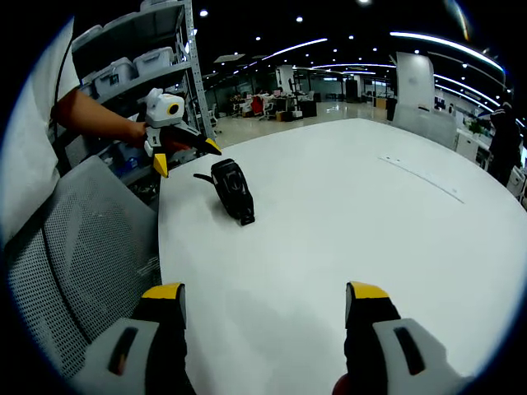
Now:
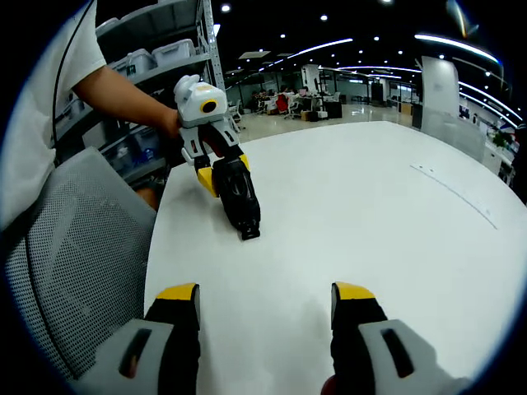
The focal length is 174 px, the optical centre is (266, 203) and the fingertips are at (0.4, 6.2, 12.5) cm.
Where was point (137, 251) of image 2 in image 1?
[146, 248]
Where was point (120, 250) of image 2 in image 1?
[130, 248]
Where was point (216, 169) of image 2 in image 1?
[214, 170]
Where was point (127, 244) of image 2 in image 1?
[135, 242]
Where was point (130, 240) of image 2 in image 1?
[138, 239]
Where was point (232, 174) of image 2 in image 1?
[229, 173]
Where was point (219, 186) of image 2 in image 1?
[219, 183]
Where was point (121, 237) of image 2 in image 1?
[129, 236]
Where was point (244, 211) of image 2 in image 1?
[240, 202]
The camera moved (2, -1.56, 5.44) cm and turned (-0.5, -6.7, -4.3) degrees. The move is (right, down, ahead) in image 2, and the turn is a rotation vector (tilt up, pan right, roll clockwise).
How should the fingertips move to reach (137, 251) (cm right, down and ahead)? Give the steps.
Same point in image 1: (146, 248)
Lens distortion: too large to triangulate
Depth by eye ≈ 21.7 cm
Right of the camera ≈ -21.0 cm
Down from the camera ≈ 7.8 cm
Offset = (right, down, depth) - fingertips = (-21.0, 7.8, 21.7) - (0.4, 6.2, 12.5) = (-21.4, 1.6, 9.2) cm
Between the fingers? no
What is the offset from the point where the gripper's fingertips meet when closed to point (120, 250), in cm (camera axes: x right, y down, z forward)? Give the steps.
Same point in image 1: (130, 248)
Lens distortion: too large to triangulate
Depth by eye ≈ 18.3 cm
Right of the camera ≈ -21.7 cm
Down from the camera ≈ 7.0 cm
Offset = (right, down, depth) - fingertips = (-21.7, 7.0, 18.3) - (0.4, 6.2, 12.5) = (-22.1, 0.8, 5.8) cm
Between the fingers? no
